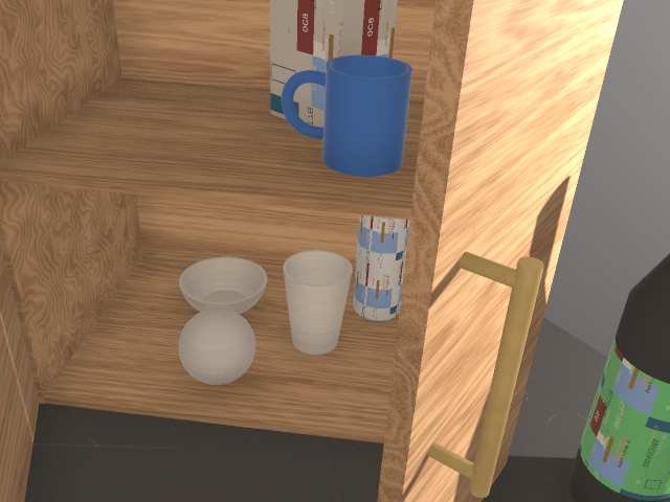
### At what distance from the camera does the bowl located at (223, 283) appear, in cm? A rough figure will do.
76

### Guess how far the mug located at (357, 113) is from the lens. In cm, please. A rough figure will do.
49

### Depth estimate for the spot at (202, 153), please. In cm, please. A rough figure will do.
54

### What's the depth to the can located at (380, 267), in cm? A rough figure will do.
68

### depth of the spot at (270, 281)
In cm, please. A rough figure will do.
78

### Report the depth value at the spot at (550, 346). In cm, please. A rough figure will do.
71

### Which one is more in the foreground, the spot at (252, 229) or the spot at (442, 157)?
spot at (442, 157)

